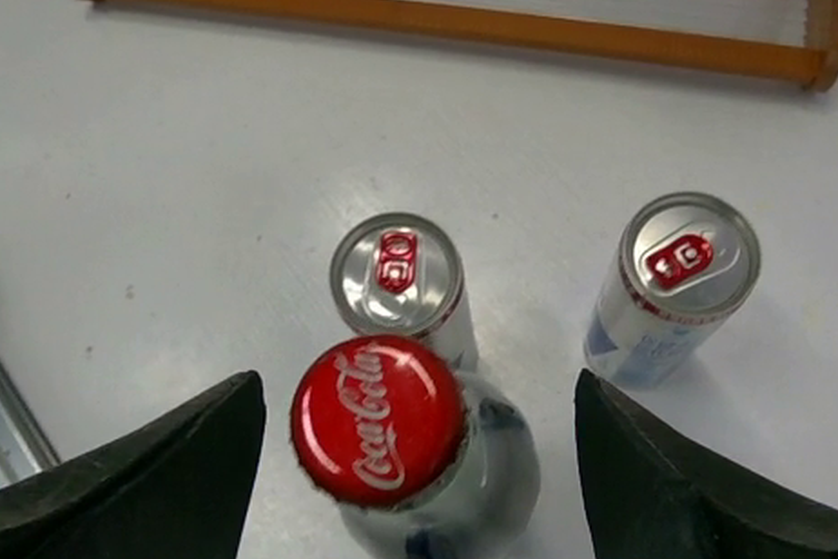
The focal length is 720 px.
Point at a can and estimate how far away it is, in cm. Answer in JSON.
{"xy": [686, 265], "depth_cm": 26.6}
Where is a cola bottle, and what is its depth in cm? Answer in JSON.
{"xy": [419, 447], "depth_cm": 10.5}
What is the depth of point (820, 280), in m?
0.395
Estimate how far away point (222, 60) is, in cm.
47.2
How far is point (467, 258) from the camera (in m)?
0.415
